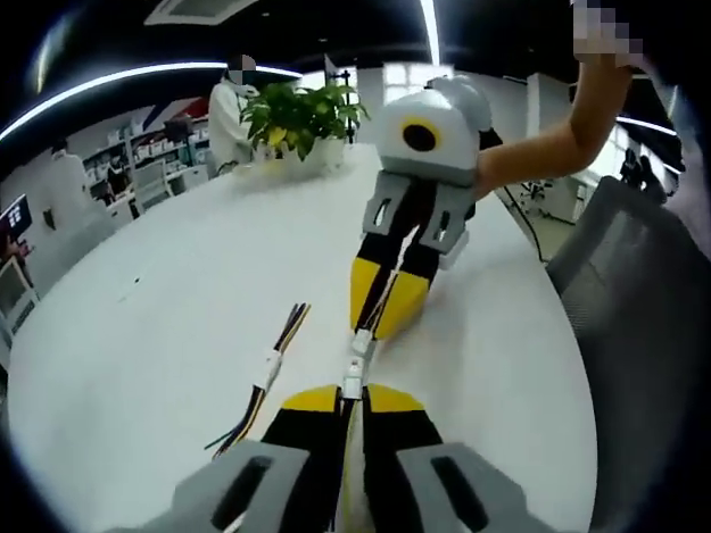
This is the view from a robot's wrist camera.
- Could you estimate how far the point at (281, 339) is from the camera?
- 19.3 cm
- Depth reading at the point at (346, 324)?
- 20.7 cm
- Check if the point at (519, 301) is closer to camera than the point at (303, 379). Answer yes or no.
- no
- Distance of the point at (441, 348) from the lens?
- 17.8 cm
